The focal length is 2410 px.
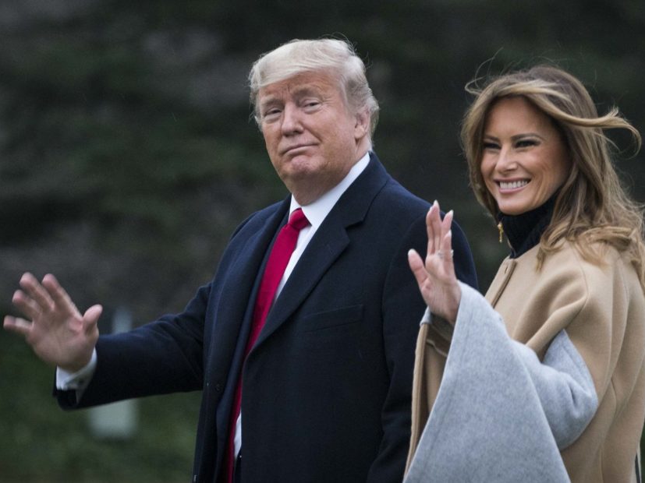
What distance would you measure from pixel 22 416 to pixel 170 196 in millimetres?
2606

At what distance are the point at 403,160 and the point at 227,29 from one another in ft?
6.96

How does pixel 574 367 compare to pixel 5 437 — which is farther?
pixel 5 437

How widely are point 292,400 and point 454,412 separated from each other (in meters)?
0.93

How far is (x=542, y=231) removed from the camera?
664 centimetres

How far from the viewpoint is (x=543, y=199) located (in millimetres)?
6608

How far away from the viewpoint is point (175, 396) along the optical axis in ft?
83.9

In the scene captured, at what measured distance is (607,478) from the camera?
615 centimetres

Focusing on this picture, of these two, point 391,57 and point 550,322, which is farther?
point 391,57

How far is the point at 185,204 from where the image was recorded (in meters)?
21.9

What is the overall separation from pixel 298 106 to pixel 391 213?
0.45m

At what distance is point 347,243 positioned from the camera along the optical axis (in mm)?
6640

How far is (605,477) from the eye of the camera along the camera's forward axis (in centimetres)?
616

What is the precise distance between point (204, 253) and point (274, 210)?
14.7 m

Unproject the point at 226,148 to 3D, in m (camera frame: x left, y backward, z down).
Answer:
(0.86, -21.60, -0.84)

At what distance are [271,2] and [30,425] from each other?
14.8 ft

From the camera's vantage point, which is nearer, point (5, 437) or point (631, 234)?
point (631, 234)

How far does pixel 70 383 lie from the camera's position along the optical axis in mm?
7429

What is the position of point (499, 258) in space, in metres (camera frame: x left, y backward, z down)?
(-1.57, -21.38, 0.15)

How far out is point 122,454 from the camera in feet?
70.9

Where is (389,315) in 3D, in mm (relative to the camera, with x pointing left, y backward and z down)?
(-175, -6284, 192)
